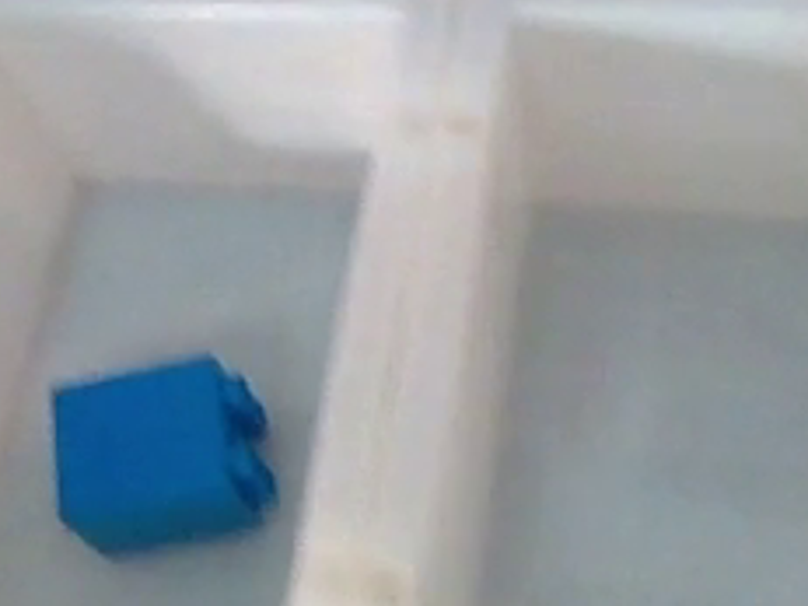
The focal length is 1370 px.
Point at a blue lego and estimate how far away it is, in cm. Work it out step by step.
Location: (159, 467)
Opposite edges: (144, 371), (175, 539)
Span in the image = √((175 - 144)² + (539 - 371)²) = 171 px
True span ≈ 3.7 cm
Distance from the camera = focal length · true span / span in the image = 1370 · 3.7 / 171 = 29.6 cm
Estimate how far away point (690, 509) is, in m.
0.29
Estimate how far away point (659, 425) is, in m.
0.30
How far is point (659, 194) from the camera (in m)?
0.31
